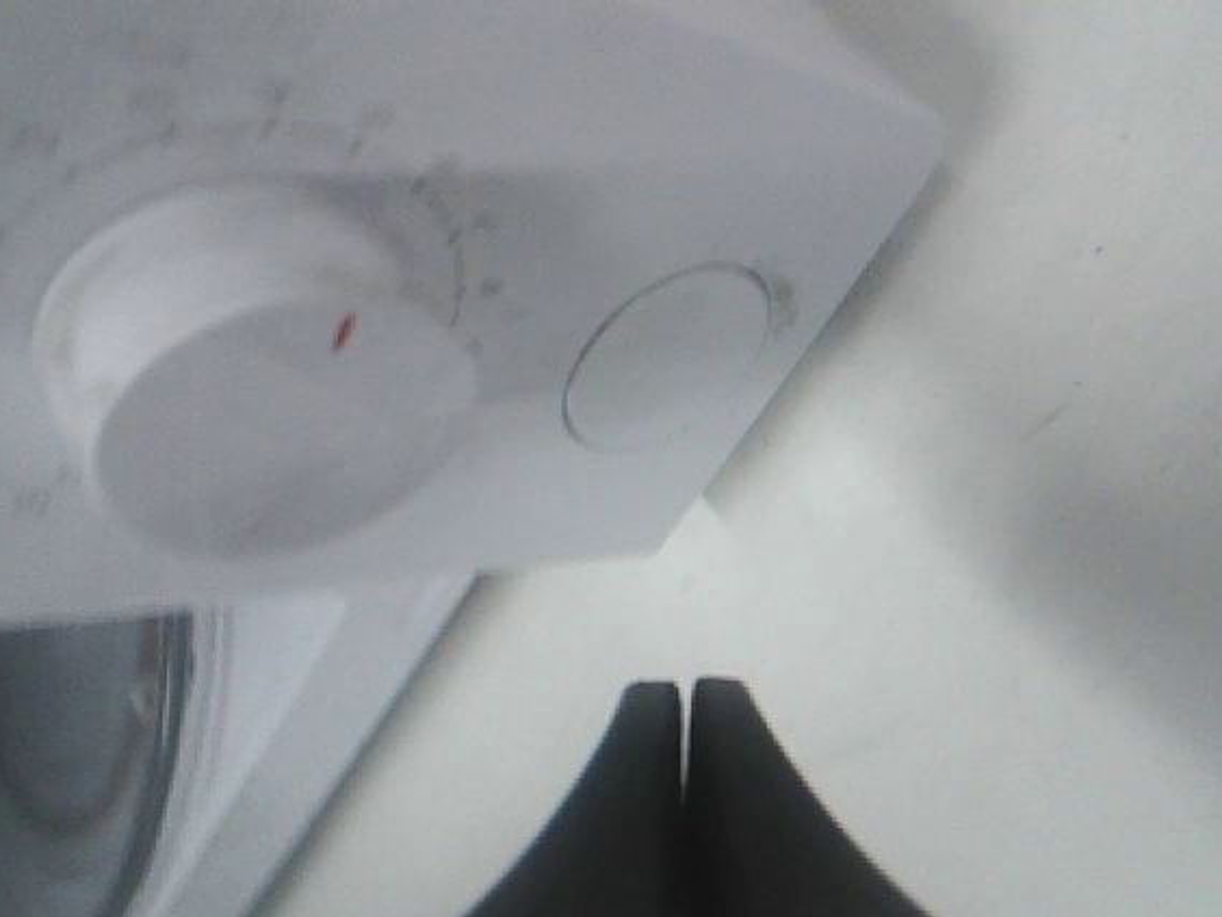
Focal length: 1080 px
width of the control knob at (265, 415)	0.033 m
range to the control knob at (265, 415)	0.099 m
